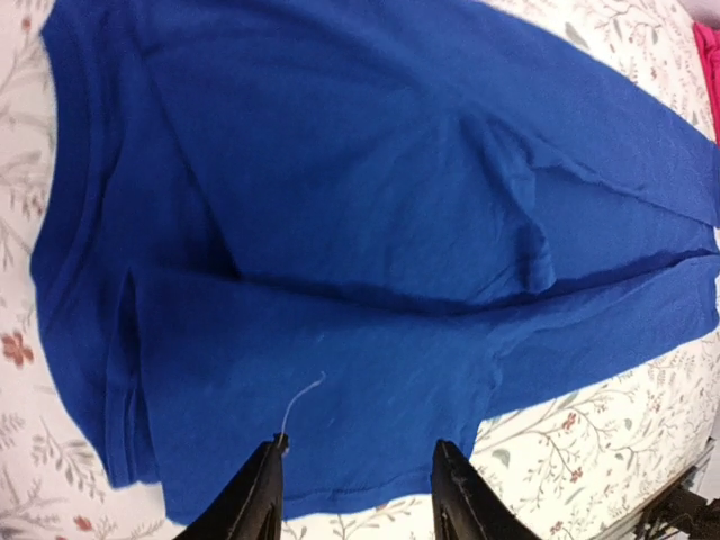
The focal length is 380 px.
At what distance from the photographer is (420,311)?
0.190m

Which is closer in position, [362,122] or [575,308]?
[362,122]

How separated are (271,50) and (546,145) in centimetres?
15.9

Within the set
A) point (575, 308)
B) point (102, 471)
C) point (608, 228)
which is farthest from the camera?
point (608, 228)

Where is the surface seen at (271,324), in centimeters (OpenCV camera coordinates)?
(-3.4, 2.4, 14.8)

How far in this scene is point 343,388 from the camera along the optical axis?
167 millimetres

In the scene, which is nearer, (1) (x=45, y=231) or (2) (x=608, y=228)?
(1) (x=45, y=231)

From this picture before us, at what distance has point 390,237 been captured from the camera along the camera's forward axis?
181 mm

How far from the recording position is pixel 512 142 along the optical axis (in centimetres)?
19.4

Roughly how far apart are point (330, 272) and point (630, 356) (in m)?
0.276

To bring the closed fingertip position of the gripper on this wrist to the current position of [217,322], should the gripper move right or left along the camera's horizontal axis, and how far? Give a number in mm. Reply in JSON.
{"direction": "left", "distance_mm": 54}

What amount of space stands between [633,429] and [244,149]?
1.405 feet

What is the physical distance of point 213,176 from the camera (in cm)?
15.0

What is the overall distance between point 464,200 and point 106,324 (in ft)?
0.586

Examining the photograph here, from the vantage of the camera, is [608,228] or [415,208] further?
[608,228]

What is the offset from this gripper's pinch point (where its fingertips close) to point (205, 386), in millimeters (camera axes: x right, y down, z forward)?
(-61, -3, 47)

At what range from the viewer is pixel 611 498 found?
0.308 m

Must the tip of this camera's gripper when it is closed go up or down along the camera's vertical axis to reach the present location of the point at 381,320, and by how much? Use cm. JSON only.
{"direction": "up", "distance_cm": 2.8}

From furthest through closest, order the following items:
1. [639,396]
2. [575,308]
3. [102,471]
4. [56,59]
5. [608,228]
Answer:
[639,396] > [608,228] > [575,308] > [102,471] > [56,59]

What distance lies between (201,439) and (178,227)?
90 millimetres

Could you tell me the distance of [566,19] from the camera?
22.9cm

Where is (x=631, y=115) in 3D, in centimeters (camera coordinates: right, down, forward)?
(23.0, -12.5, 24.8)

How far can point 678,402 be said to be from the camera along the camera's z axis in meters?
0.346

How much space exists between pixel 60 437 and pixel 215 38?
8.02 inches

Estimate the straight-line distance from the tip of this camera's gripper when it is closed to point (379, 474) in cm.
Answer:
11.5

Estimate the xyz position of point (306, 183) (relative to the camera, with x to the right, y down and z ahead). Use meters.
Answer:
(-0.022, -0.035, 0.164)

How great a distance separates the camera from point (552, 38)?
0.683 ft
